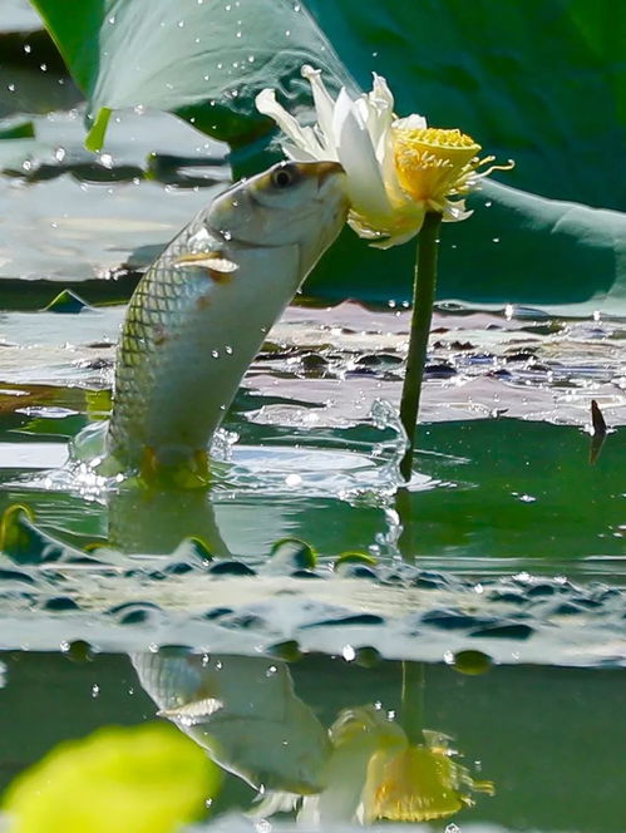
What's the depth of the flower stem located at <418, 331> in this frame? Don't use digits.
Answer:
Two hundred two centimetres
